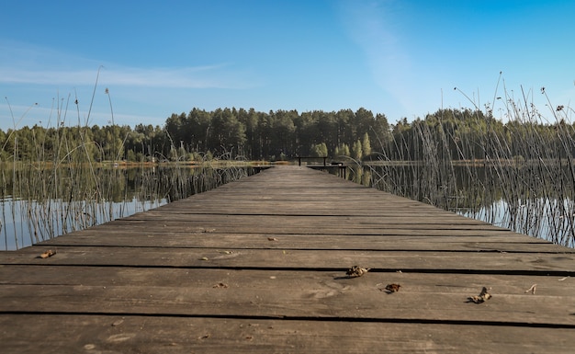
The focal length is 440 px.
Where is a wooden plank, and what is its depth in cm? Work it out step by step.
Position in the image: (310, 243)
Edge pixels: (45, 243), (574, 250)
Apparent size = sqrt((574 - 45)**2 + (250 - 243)**2) = 529 px
Actual size ~ 145.0 cm
Distance from the camera = focal length * actual size / apparent size = 440 * 145.0 / 529 = 120.6 cm
